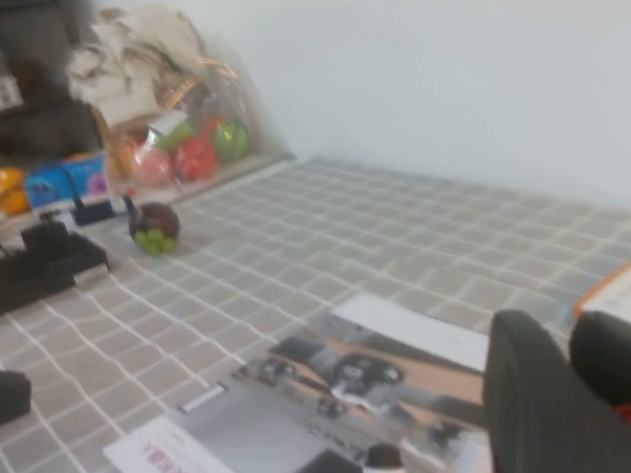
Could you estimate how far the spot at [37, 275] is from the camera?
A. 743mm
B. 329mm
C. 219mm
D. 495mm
A
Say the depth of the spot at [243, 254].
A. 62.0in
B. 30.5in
B
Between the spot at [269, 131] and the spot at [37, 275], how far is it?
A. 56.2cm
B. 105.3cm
A
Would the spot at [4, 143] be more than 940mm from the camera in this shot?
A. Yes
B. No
A
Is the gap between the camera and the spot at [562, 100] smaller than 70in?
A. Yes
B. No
A
